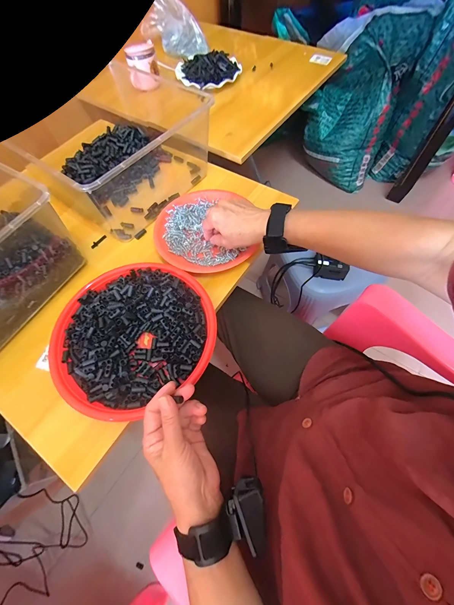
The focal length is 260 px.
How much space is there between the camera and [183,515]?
26.1 cm

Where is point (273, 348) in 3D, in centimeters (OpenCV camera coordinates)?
(9.3, 9.3, 52.2)

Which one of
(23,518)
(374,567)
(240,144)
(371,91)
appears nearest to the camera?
(374,567)

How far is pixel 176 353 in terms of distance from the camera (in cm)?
37.4

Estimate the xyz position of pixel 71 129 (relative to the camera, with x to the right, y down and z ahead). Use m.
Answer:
(-0.481, -0.536, 0.806)

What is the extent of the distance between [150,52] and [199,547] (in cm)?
102.5

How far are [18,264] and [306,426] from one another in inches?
20.67

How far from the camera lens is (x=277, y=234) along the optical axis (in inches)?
13.71

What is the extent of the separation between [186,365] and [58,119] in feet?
2.88

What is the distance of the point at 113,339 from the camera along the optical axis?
1.260 feet

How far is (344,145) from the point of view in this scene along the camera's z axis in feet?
3.71

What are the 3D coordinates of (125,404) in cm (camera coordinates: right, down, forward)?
(-13.4, 13.5, 34.4)

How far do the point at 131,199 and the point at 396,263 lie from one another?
494 mm

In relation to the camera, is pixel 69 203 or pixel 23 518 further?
pixel 23 518

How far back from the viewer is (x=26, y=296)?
0.40 m

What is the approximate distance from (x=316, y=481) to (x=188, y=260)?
0.36 meters

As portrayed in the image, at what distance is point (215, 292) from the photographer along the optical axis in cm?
45.1

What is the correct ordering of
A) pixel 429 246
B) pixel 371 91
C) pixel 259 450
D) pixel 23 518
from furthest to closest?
1. pixel 371 91
2. pixel 23 518
3. pixel 259 450
4. pixel 429 246

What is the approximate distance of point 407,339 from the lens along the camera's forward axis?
410 millimetres

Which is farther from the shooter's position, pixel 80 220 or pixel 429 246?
pixel 80 220

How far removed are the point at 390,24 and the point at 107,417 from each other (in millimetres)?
1433

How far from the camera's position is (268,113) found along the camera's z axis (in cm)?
123.3
